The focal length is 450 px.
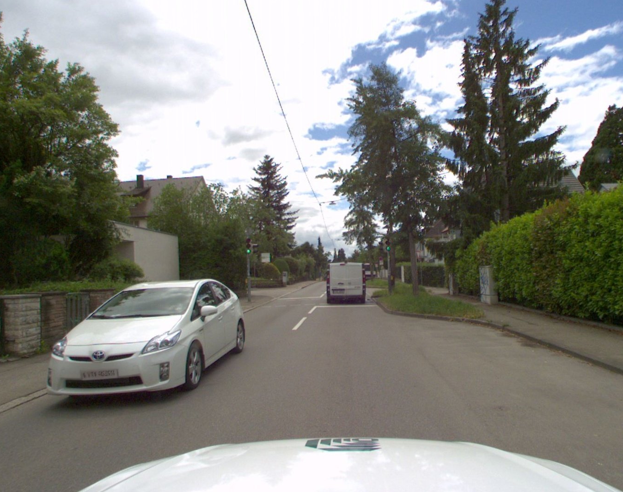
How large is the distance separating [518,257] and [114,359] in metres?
11.9

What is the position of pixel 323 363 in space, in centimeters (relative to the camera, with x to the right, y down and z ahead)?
(22, 195, 741)

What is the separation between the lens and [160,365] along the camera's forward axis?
6.05m

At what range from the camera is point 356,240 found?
43593mm

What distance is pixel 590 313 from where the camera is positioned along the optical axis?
10.1 m

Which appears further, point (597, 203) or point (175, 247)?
point (175, 247)

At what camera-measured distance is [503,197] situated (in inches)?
834

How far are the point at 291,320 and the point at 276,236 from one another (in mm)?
44976

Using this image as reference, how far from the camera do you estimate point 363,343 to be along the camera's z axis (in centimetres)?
916

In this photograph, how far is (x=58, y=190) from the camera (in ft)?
43.5

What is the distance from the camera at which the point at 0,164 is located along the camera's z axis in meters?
14.9

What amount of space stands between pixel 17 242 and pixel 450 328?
1355cm

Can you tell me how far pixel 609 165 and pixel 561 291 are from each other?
238ft

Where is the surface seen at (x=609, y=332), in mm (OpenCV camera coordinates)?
(6067, 1746, 8687)

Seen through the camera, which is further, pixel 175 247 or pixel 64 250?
pixel 175 247

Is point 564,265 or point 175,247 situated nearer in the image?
point 564,265

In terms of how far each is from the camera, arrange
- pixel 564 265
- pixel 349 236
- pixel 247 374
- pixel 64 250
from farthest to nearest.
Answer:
pixel 349 236 > pixel 64 250 > pixel 564 265 > pixel 247 374

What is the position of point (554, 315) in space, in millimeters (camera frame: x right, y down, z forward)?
(6709, 1883, 11863)

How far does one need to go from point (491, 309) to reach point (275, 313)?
25.6 ft

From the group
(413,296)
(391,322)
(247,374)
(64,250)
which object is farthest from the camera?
(413,296)

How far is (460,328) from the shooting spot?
10958 millimetres

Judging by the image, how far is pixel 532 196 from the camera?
866 inches

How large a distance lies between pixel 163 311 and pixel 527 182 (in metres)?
18.4
